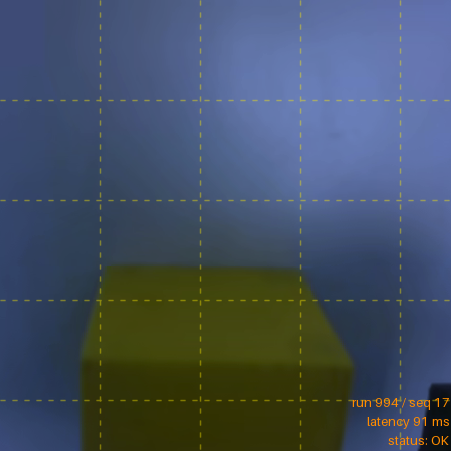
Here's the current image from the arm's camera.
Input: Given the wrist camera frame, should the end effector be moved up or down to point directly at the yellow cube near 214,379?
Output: The gripper should go up.
